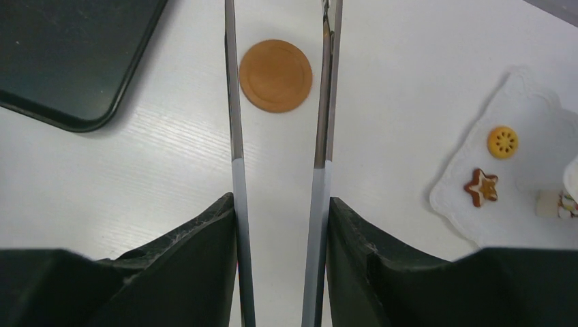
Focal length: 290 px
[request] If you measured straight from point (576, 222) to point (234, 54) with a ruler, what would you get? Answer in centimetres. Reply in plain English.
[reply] The distance separating point (576, 222) and point (234, 54) is roughly 53.3 centimetres.
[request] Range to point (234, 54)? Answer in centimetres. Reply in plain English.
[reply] The estimated depth of point (234, 54) from the camera is 35.2 centimetres.
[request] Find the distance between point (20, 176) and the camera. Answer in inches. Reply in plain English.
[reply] Seen from the camera, point (20, 176) lies at a depth of 12.2 inches.
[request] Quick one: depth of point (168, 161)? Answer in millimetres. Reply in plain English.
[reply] The range from the camera to point (168, 161) is 336 millimetres.
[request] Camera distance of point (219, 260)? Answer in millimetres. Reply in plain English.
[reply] From the viewpoint of this photo, point (219, 260) is 101 millimetres away.
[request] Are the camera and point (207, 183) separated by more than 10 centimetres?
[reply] Yep
